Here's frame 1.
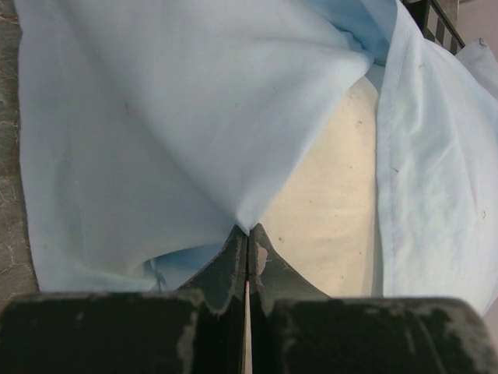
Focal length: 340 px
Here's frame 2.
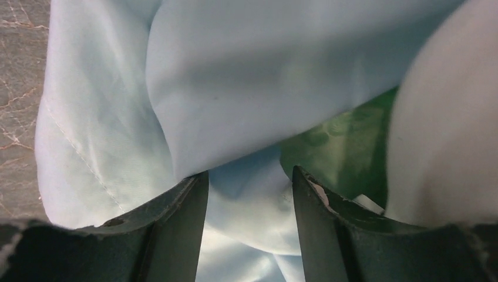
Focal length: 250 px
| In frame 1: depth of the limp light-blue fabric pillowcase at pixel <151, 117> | 167 mm |
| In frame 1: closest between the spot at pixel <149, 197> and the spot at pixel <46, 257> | the spot at pixel <149, 197> |
